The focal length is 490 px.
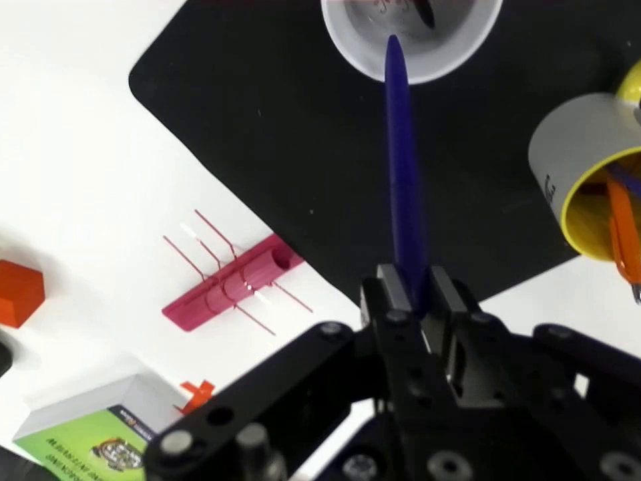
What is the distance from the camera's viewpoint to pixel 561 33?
32.1 centimetres

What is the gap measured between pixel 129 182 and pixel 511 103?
0.34 meters

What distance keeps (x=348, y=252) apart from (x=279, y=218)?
72mm

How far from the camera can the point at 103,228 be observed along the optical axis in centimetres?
49.5

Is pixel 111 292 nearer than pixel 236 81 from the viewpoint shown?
No

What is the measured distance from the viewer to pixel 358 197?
1.382ft

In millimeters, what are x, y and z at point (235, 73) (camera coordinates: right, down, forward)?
(-65, -128, 377)

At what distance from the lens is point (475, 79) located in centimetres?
34.8

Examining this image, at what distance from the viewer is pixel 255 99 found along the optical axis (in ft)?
1.27

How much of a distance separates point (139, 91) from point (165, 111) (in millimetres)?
24

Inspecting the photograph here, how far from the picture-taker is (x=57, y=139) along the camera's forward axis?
1.446 ft

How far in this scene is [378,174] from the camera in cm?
40.5

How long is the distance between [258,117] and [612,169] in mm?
258

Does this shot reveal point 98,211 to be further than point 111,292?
No

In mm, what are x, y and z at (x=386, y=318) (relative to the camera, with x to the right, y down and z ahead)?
(17, 20, 124)

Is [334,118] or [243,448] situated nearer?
[243,448]

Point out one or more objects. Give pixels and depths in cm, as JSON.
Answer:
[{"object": "pen", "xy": [404, 159], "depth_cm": 18.8}, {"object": "white mug", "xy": [576, 133], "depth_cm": 30.5}]

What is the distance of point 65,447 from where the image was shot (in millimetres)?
713
